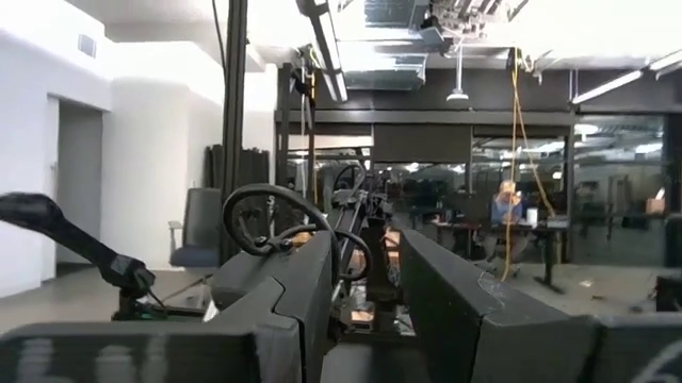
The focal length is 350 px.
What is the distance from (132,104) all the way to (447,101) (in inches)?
154.58

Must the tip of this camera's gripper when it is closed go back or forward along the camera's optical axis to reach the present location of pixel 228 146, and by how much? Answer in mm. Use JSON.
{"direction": "forward", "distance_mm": 674}

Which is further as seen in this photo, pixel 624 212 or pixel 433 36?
pixel 624 212

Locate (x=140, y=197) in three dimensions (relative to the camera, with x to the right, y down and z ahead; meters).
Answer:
(-2.333, 0.099, 4.032)

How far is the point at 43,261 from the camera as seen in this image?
3.552m

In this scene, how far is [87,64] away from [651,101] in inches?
261.35

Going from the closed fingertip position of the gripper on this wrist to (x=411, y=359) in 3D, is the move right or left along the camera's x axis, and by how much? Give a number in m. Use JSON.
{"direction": "right", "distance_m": 0.131}

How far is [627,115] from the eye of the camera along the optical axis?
13.925 ft

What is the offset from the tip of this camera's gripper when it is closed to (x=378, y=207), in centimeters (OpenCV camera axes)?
(4.8, 1.0, 41.2)

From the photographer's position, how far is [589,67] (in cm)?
416.1

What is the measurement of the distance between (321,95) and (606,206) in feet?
12.967

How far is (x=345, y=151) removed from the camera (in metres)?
4.833

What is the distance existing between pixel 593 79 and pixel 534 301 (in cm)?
541.2

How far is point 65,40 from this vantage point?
3.713 m

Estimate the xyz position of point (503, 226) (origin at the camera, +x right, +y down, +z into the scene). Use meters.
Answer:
(1.996, 0.452, 4.204)

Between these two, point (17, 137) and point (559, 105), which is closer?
point (17, 137)

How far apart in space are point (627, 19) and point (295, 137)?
12.191ft

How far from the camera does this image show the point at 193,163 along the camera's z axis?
161.32 inches

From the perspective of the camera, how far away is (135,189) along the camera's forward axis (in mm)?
4047

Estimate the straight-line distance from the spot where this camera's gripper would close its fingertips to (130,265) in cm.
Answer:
86.3

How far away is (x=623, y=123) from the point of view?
4241 mm

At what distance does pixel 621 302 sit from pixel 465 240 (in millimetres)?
1652

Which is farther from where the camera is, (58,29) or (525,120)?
(525,120)

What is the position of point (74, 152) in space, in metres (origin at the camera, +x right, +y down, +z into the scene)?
(-3.029, -0.414, 3.915)

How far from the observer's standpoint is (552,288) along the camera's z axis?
12.659ft
